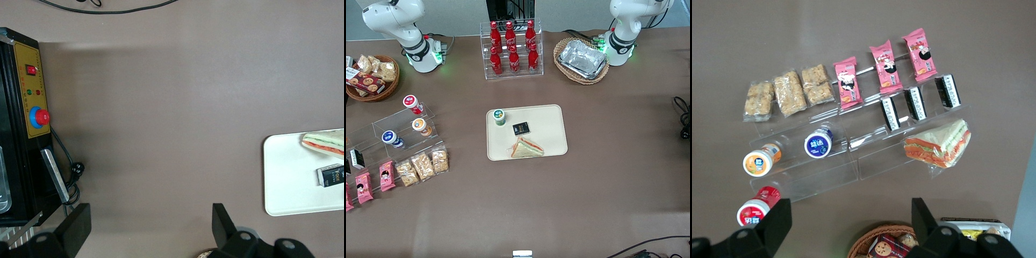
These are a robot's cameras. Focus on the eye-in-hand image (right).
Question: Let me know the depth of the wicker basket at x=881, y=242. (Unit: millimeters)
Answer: 580 mm

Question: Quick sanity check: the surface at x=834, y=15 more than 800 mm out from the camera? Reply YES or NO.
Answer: NO

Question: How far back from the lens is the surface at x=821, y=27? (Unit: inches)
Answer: 21.8 in

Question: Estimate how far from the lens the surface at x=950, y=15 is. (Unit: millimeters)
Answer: 567 mm

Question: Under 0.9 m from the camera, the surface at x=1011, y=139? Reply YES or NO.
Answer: YES

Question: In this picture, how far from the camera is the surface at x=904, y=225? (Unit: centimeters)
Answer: 61.2 cm

